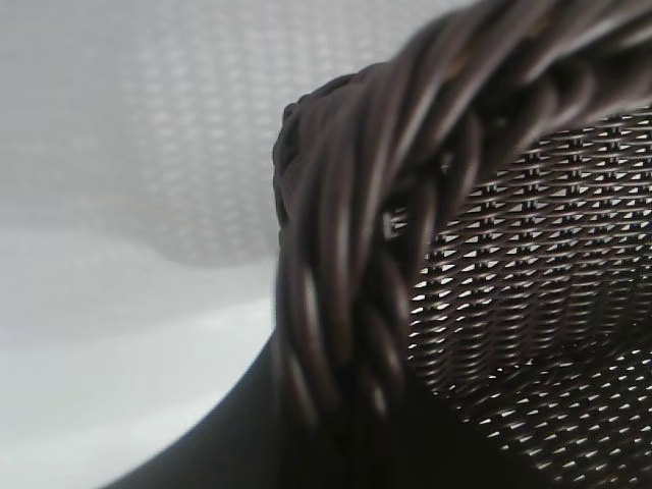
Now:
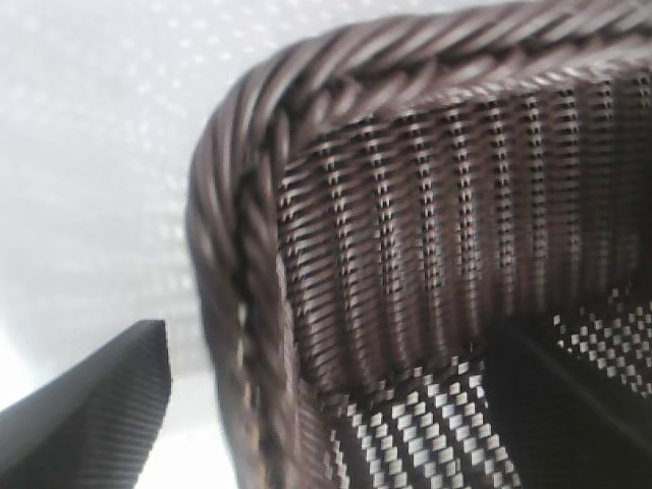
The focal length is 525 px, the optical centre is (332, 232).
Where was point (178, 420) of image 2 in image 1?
[147, 358]
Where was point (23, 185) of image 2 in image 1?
[54, 106]
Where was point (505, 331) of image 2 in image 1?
on the gripper
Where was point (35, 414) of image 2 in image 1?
on the gripper
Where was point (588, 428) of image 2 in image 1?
on the gripper
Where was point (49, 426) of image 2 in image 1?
on the gripper
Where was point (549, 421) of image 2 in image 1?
on the gripper
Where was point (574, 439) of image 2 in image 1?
on the gripper
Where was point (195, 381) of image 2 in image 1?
[170, 323]
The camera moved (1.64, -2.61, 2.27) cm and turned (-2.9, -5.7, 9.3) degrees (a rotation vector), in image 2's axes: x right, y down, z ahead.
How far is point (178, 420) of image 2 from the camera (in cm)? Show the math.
Match in image 1: (147, 358)
Lens distortion: small
Corrected for the turn = (147, 358) rotated by (2.9, 5.7, -9.3) degrees = (225, 350)
Parallax in y = 350 - 420 = -70 px
Pixels from centre = 350 - 232 = 118 px
Depth = (focal length * move down - pixels from centre * move ahead) / parallax = (525 * (-2.61) - 118 * 2.27) / (-70) = (-1370.25 - 267.86) / (-70) = -1638.11 / (-70) = 23.4 cm
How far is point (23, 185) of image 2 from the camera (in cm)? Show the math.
Match in image 1: (54, 106)
Lens distortion: small
Corrected for the turn = (54, 106) rotated by (2.9, 5.7, -9.3) degrees = (97, 125)
Parallax in x = 97 - 23 = 74 px
Pixels from centre = 97 - 332 = -235 px
Depth = (focal length * move right - pixels from centre * move ahead) / parallax = (525 * 1.64 - (-235) * 2.27) / 74 = (861 - (-533.45)) / 74 = 1394.45 / 74 = 18.8 cm
